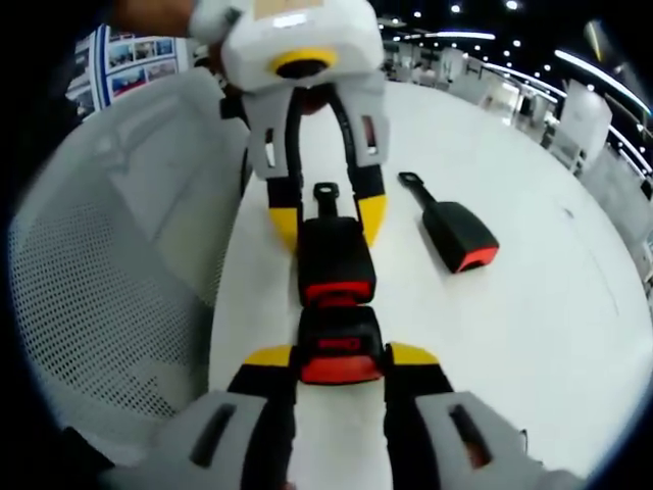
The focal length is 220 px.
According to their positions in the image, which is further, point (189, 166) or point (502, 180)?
point (502, 180)

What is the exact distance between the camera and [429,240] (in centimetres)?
19.2

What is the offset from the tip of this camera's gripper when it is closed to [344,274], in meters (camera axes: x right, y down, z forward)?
(0.003, -0.047, 0.007)

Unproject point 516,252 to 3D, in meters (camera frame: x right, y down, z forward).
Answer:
(0.210, 0.002, 0.181)

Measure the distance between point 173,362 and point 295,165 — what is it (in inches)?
6.84

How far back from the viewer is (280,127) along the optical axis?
0.121 m

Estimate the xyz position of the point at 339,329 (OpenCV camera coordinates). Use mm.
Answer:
(3, 44, 114)

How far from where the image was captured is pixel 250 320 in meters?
0.145

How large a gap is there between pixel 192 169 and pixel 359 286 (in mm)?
213

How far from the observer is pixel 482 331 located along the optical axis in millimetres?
132

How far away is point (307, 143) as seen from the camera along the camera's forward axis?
33.9cm

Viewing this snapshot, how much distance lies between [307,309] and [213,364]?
83 mm

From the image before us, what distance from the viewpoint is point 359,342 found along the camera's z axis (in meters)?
0.109

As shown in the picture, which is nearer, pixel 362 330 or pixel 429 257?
pixel 362 330

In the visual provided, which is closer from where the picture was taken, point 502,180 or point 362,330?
point 362,330

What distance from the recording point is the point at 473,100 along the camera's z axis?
0.972 meters

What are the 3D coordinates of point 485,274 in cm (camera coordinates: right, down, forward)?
(14.2, 2.2, 16.6)

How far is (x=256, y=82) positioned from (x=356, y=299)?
14.8 centimetres

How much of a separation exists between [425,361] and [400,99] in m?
0.904

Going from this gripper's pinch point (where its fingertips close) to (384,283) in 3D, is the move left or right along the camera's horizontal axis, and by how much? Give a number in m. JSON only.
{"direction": "right", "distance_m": 0.036}

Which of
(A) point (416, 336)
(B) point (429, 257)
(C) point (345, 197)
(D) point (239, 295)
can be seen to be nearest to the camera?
(A) point (416, 336)

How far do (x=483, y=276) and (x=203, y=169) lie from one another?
317 millimetres

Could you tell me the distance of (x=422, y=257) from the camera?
0.589 feet

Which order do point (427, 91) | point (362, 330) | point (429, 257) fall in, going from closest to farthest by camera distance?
point (362, 330), point (429, 257), point (427, 91)

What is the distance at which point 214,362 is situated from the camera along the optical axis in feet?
0.399

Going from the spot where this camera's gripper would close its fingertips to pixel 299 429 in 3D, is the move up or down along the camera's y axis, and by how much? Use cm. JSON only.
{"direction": "down", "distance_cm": 4.7}

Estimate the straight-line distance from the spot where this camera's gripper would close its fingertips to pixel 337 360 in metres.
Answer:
0.022
